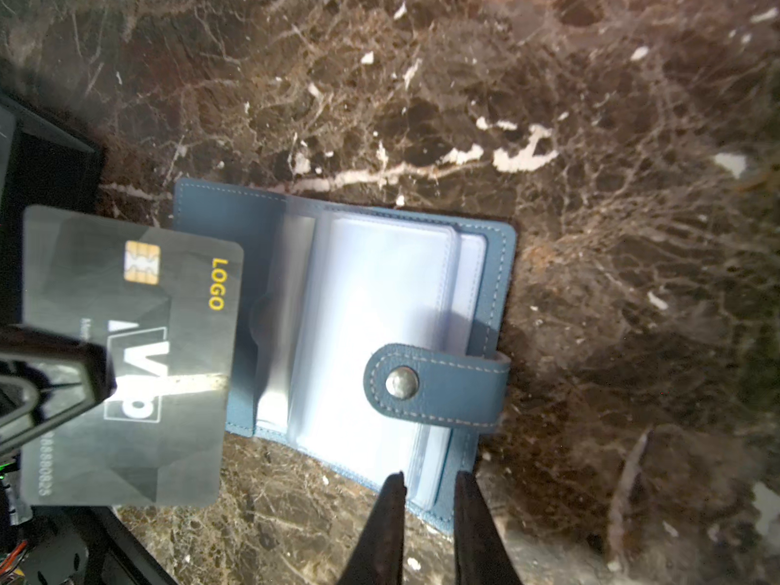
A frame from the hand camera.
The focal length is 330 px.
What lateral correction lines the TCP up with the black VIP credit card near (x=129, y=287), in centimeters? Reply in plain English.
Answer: The side offset from the fingertips to the black VIP credit card near (x=129, y=287) works out to 8.8 cm left.
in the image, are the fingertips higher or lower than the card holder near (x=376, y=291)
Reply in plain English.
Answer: The fingertips are lower in the image.
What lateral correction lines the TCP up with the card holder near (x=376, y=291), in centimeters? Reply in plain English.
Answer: The side offset from the fingertips to the card holder near (x=376, y=291) works out to 1.8 cm left.
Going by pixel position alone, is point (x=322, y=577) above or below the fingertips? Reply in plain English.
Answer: Point (x=322, y=577) appears below the fingertips in the image.
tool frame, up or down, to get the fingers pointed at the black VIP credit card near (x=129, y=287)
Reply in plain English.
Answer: For pointing at the black VIP credit card near (x=129, y=287), the required vertical shift in the gripper's frame is up.
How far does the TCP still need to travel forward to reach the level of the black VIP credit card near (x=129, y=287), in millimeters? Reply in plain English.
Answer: The forward offset of the black VIP credit card near (x=129, y=287) from the gripper's fingertips along the gripper's axis is 29 mm.
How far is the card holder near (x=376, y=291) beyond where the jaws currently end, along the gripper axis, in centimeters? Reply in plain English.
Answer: To be level with the card holder near (x=376, y=291), the gripper must still advance 5.2 cm.
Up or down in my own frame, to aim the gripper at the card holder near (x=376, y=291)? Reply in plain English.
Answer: In the end effector's frame, the vertical direction toward the card holder near (x=376, y=291) is up.
